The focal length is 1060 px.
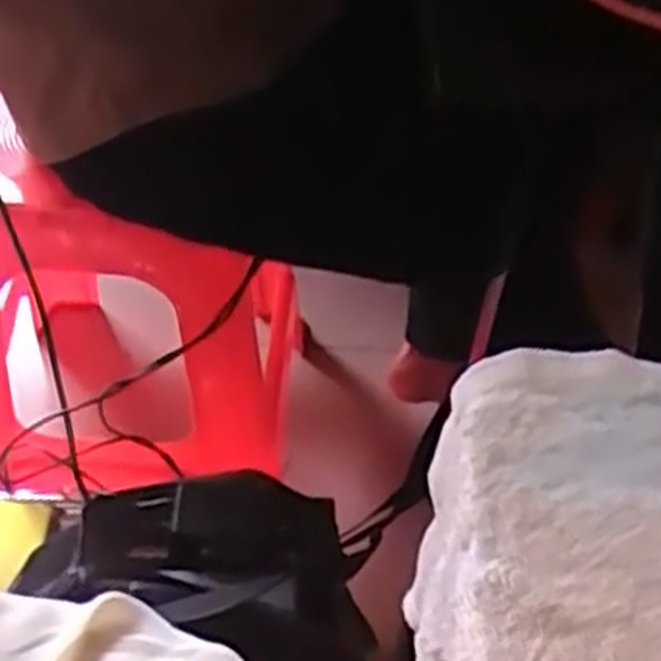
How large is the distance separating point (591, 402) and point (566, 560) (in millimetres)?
67

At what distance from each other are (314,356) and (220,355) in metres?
0.406

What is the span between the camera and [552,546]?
1.075 ft

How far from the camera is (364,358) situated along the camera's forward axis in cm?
143.1

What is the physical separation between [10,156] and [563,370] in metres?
0.712

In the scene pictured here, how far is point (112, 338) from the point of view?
1460 millimetres

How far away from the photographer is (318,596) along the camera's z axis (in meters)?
0.749

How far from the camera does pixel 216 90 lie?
0.839 meters

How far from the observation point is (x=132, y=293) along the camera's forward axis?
139.9 centimetres

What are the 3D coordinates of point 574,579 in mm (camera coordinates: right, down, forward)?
(74, 76, 319)

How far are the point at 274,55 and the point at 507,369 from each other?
1.788 feet

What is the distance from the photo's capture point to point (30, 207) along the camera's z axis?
88.9 centimetres

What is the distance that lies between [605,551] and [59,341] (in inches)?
48.59

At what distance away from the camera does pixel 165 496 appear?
31.22 inches

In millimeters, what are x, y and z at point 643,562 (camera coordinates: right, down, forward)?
(96, 72, 325)

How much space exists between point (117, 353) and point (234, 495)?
2.399 feet

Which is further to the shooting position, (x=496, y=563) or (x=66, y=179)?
(x=66, y=179)

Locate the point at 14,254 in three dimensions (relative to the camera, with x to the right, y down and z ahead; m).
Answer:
(-0.286, -0.067, 0.953)

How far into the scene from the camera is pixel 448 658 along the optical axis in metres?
0.351
